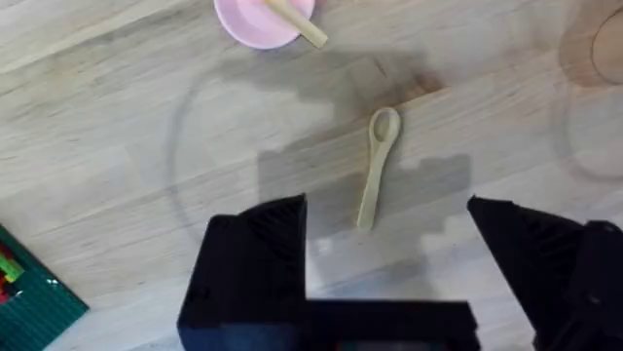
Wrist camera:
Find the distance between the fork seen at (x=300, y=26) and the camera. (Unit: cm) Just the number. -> 27.6
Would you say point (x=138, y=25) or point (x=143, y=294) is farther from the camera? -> point (x=143, y=294)
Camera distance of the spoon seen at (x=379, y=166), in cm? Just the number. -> 30.7
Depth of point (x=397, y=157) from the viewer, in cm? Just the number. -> 31.0
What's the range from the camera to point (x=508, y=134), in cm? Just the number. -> 30.4
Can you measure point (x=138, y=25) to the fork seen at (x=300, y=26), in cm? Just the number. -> 13.5
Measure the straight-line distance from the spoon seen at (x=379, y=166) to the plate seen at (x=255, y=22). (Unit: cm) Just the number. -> 15.6
